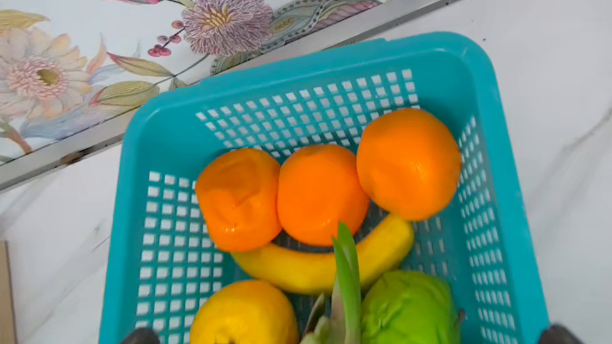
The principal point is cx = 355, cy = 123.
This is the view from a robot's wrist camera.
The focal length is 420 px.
Q1. so where's the banana relative to the camera? x, y, z please, in cm, axes x right, y down, z forward.
A1. (-3.7, 11.1, 31.3)

